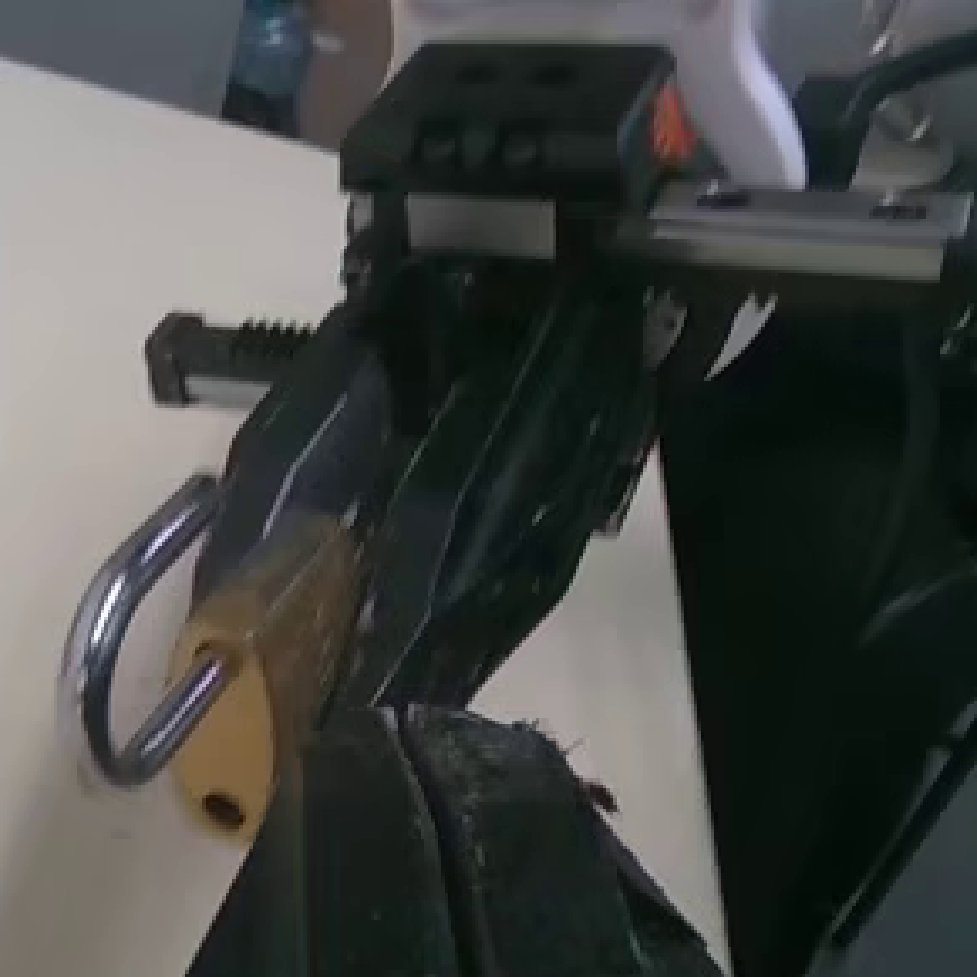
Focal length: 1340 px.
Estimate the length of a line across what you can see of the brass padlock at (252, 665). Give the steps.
Physical size ~ 3.1 cm
Opposite edges: (190, 807), (319, 517)
Size in pixels = sqrt((319 - 190)**2 + (807 - 517)**2) = 317 px
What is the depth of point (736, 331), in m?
0.18
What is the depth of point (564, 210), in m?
0.15
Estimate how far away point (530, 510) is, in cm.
14.1
